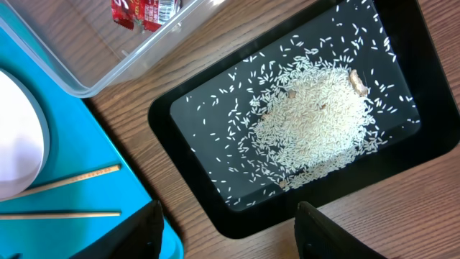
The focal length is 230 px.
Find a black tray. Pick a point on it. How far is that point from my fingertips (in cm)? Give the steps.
Where the fingertips would meet: pixel (227, 214), depth ≈ 9.5 cm
Black tray: pixel (425, 141), depth ≈ 25.6 cm
Ahead = object depth − fingertip depth = 25.6 − 9.5 = 16.1 cm
Right of the fingertips ≈ 22.0 cm
Down from the fingertips ≈ -2.1 cm
Straight-line distance = √(ahead² + right² + down²) = √(16.1² + 22.0² + (-2.1)²) = 27.3 cm
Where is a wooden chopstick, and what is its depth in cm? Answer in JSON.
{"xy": [113, 168], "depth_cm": 30.8}
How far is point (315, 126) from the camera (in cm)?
26.8
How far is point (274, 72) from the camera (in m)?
0.261
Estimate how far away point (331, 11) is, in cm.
24.2
